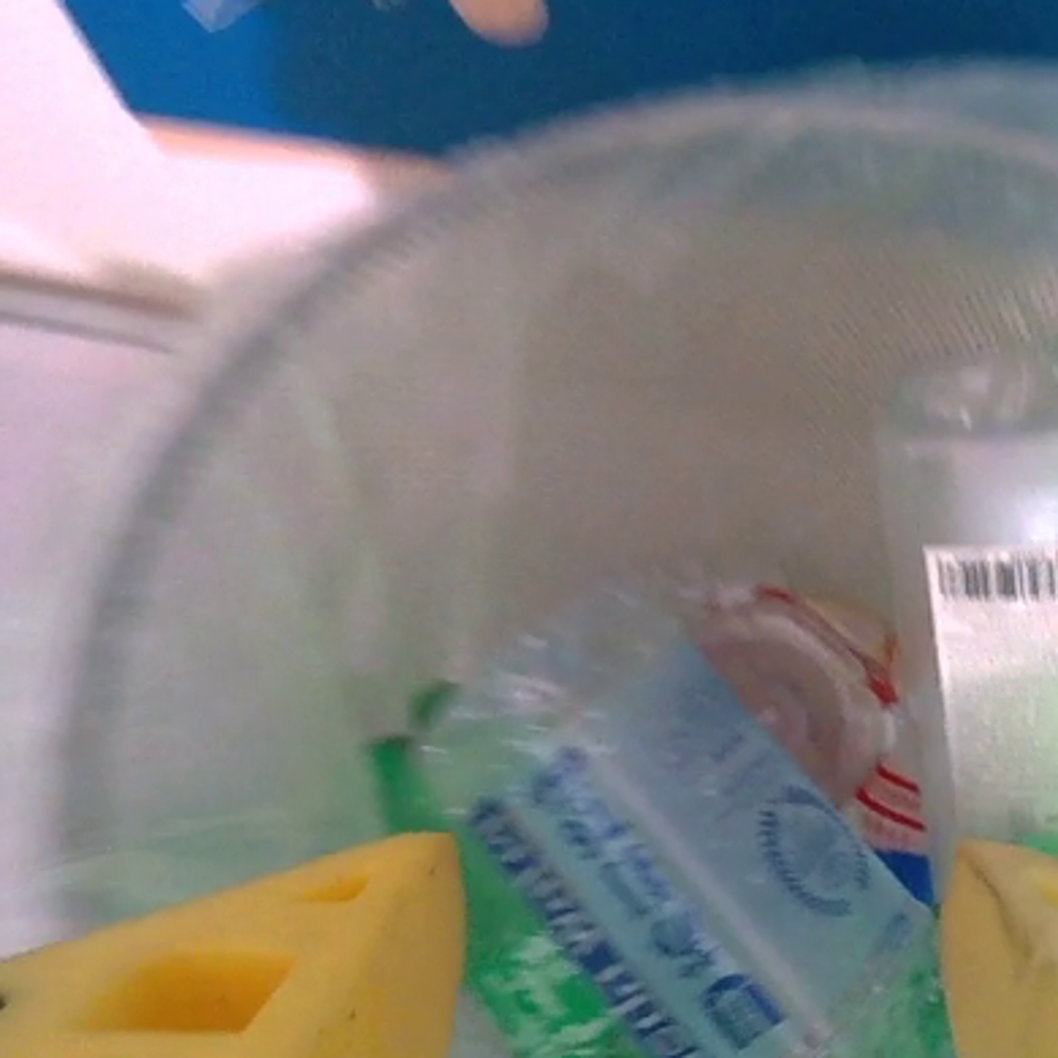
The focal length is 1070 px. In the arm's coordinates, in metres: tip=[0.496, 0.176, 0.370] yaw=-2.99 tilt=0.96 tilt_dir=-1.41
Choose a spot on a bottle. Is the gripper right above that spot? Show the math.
Bottle: at (1005, 454)
Where the gripper would land: (710, 991)
Offset right in the image ≈ 0.068 m
Offset up in the image ≈ 0.112 m
Image right, in the arm's axes = (cos(yaw), sin(yaw)) = (cos(-2.99), sin(-2.99)) = (-0.989, -0.151)
Image up, in the arm's axes = (-sin(yaw), cos(yaw)) = (0.151, -0.989)
Move = offset right · image right + offset up · image up = 0.068 · (-0.989, -0.151) + 0.112 · (0.151, -0.989) = (-0.050, -0.121) m
Target = tip + move = (0.496, 0.176) + (-0.050, -0.121) = (0.446, 0.055) m
Distance to move = √((-0.050)² + (-0.121)²) = 0.131 m
Lined up (within 0.02 m)? 0.131 ≥ 0.02, so no
